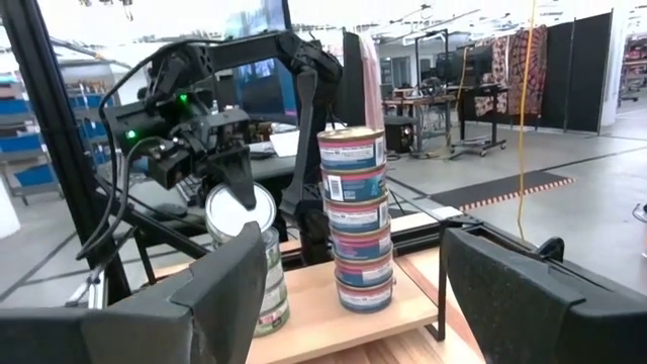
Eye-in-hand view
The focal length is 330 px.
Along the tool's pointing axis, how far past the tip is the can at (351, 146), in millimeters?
Roughly 276 mm.
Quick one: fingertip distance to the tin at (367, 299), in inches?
Roughly 14.4 in.
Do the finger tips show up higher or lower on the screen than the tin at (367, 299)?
Higher.
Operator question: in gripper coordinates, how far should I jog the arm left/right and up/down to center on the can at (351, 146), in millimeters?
Right: 16 mm, then down: 34 mm.
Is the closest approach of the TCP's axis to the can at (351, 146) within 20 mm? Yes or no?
No.
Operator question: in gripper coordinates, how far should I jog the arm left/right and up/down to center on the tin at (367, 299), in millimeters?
Right: 42 mm, then down: 245 mm.
